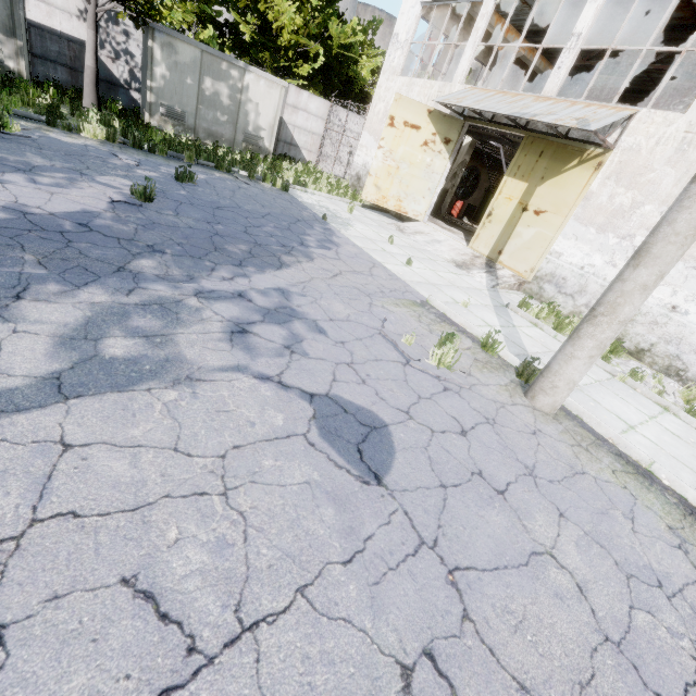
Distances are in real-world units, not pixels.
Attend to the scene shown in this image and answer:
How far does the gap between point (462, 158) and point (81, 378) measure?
20260 mm

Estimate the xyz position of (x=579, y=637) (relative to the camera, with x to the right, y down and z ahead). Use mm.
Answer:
(1595, 2001, 2402)

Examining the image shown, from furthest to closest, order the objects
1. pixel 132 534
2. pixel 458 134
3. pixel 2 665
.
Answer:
pixel 458 134, pixel 132 534, pixel 2 665

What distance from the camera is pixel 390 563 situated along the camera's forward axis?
240 centimetres

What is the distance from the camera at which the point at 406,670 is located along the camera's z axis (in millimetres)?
1923

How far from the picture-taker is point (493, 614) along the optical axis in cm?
234

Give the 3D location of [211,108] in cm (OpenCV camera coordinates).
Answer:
(-588, -1033, 1498)

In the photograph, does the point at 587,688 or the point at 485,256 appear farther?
the point at 485,256

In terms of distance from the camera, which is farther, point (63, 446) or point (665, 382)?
point (665, 382)

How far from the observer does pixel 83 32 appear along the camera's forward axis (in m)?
14.4

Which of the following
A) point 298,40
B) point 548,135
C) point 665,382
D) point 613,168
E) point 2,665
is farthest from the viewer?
point 298,40

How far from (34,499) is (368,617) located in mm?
2069

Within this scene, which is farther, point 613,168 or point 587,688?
point 613,168

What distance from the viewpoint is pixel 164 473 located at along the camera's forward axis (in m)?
2.40

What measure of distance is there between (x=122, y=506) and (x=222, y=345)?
1.96 m

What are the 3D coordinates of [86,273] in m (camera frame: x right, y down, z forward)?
(-3.08, -0.88, 4.10)

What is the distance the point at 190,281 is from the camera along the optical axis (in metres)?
4.79

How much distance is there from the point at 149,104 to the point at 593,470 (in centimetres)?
1842

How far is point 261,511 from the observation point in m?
2.40

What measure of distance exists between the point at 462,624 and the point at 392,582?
0.50 metres

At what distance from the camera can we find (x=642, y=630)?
2.61 m

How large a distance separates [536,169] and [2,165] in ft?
43.6

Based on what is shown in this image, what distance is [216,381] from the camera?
10.9 feet
